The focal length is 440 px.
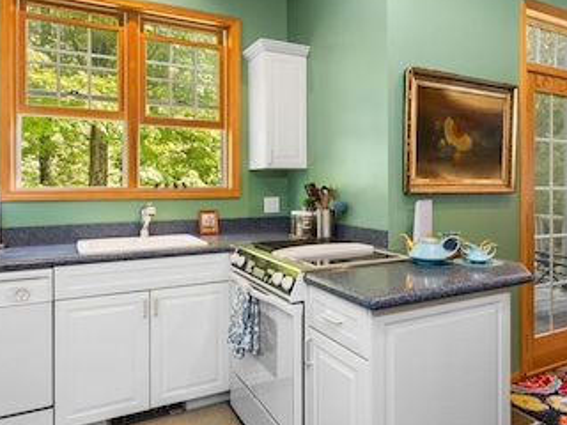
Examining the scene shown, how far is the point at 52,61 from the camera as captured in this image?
2.92 meters

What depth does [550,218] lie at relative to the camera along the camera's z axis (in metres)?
2.93

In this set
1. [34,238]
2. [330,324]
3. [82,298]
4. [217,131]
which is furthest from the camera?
[217,131]

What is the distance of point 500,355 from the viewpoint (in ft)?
5.48

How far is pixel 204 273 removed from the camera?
259 centimetres

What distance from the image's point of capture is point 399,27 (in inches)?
89.6

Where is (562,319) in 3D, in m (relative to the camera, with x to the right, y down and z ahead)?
(2.04, 0.77, 3.03)

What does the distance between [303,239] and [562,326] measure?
79.8 inches

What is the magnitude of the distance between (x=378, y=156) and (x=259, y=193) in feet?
4.09

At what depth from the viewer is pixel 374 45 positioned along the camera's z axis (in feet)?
7.72

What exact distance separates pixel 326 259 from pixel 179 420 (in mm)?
1307

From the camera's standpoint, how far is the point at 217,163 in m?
3.36

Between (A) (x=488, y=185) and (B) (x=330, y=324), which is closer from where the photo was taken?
(B) (x=330, y=324)

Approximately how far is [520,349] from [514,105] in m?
1.59

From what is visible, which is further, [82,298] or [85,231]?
[85,231]

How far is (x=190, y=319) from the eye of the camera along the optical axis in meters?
2.58

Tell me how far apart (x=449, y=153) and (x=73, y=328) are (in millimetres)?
2210

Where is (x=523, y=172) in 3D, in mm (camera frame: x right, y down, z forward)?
(1589, -266, 2711)

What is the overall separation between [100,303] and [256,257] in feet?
2.77

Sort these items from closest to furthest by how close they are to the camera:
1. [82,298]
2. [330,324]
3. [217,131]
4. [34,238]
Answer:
[330,324] < [82,298] < [34,238] < [217,131]

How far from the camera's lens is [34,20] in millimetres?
2854

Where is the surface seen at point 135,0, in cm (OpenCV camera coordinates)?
(-96, -142, 294)
